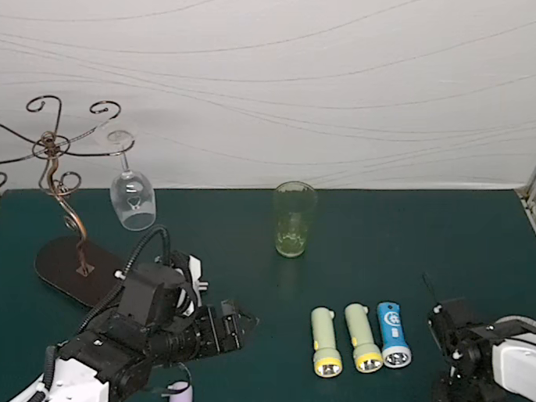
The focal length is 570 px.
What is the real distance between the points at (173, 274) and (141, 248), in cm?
4.9
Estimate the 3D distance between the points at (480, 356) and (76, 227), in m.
0.665
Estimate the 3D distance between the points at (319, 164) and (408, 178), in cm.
20.3
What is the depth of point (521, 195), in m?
1.264
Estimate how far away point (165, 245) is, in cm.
71.8
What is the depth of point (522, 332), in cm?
65.9
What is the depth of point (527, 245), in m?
1.164
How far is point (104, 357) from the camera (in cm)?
59.8
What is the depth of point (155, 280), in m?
0.637
